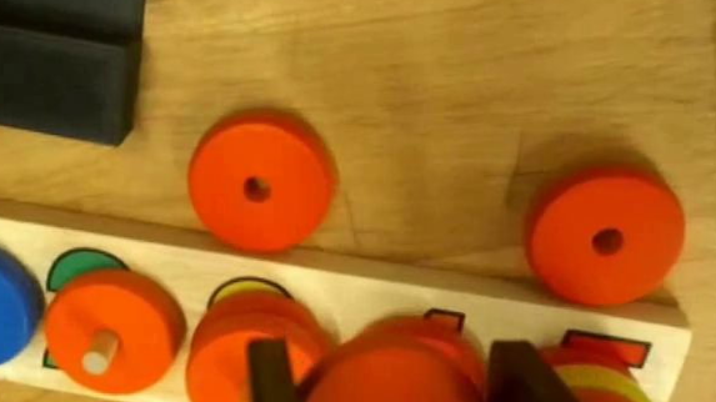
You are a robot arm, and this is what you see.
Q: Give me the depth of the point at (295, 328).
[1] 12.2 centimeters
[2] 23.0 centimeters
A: [2] 23.0 centimeters
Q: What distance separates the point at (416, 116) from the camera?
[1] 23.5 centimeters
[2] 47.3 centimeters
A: [1] 23.5 centimeters
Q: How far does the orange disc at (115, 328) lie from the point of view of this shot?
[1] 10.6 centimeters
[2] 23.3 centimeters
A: [2] 23.3 centimeters
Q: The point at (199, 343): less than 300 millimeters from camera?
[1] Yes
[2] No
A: [1] Yes
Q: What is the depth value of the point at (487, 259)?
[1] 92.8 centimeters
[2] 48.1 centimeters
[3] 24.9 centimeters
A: [3] 24.9 centimeters
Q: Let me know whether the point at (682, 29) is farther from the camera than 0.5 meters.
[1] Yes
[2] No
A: [2] No
